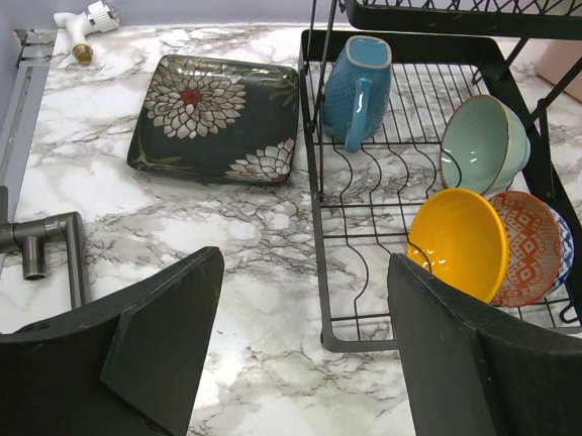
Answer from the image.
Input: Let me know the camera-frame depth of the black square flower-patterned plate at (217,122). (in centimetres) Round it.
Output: 51
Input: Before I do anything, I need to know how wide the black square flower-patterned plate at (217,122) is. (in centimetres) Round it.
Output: 19
